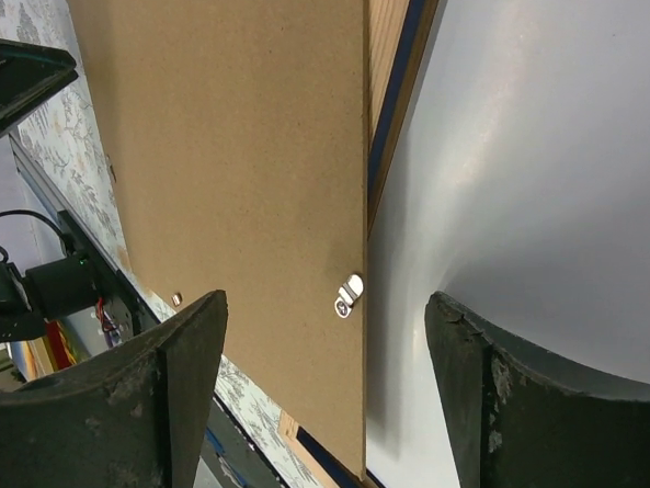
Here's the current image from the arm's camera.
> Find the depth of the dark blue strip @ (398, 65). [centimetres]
Approximately 12.6 cm.
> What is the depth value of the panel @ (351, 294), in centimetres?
The camera is 16.4 cm from the panel @ (351, 294).
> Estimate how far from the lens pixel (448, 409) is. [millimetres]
Roughly 121 mm from the viewpoint.
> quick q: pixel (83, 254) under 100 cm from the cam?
yep
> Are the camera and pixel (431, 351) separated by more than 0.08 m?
yep
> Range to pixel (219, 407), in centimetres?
The depth is 36.3 cm.
